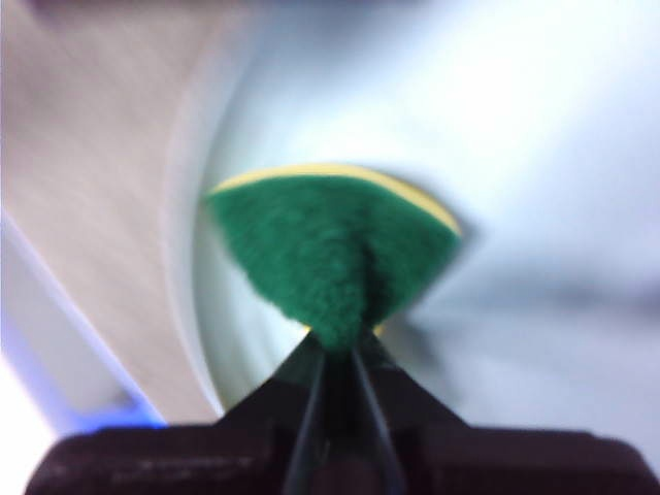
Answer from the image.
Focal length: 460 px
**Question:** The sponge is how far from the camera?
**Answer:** 156 mm

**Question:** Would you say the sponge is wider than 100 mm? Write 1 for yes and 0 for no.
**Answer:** 0

